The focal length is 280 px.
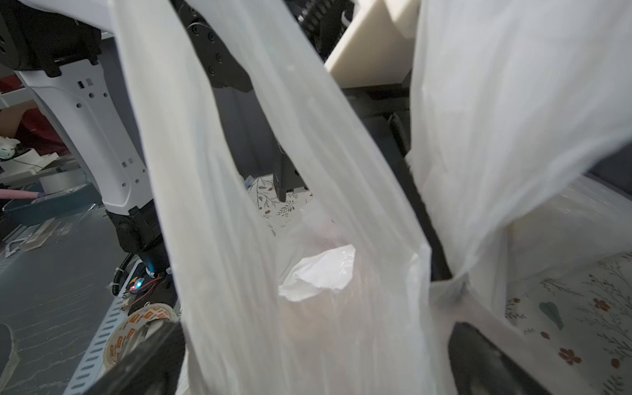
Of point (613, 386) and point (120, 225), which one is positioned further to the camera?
point (120, 225)

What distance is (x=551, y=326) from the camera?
1.018ft

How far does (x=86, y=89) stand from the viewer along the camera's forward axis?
1.094ft

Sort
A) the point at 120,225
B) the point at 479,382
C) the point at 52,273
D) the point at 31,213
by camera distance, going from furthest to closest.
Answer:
the point at 31,213 → the point at 52,273 → the point at 120,225 → the point at 479,382

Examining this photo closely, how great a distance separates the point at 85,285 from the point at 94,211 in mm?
295

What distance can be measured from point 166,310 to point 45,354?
0.189 metres

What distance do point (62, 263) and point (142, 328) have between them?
0.330m

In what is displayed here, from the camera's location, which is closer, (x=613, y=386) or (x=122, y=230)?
(x=613, y=386)

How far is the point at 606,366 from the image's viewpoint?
10.82 inches

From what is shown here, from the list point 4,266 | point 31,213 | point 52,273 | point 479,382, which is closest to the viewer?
point 479,382

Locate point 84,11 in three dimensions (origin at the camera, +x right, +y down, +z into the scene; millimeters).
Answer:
(-199, -149, 233)

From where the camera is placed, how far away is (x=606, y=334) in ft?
0.962

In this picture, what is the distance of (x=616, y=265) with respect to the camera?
0.345 m

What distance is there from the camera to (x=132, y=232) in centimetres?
43.3

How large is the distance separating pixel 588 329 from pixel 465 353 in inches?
13.18

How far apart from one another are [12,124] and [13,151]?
0.350ft

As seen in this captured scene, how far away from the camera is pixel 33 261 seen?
62.9 centimetres

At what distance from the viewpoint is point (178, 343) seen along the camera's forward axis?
9.6 cm

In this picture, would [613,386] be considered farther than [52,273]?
No

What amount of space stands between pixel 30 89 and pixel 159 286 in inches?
12.08

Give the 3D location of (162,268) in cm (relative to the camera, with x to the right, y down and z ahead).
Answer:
(-26.2, 11.2, 49.0)

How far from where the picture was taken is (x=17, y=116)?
976mm

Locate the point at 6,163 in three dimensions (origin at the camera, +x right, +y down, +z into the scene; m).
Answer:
(-1.041, -0.109, 0.945)
